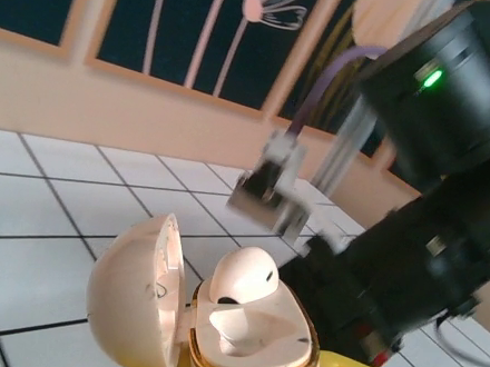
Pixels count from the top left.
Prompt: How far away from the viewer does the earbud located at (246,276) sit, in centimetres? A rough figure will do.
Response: 9 cm

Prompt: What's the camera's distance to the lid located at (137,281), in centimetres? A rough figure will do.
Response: 7 cm

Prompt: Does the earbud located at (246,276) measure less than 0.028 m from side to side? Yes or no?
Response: yes

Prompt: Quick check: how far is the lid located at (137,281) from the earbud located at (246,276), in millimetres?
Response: 25 mm

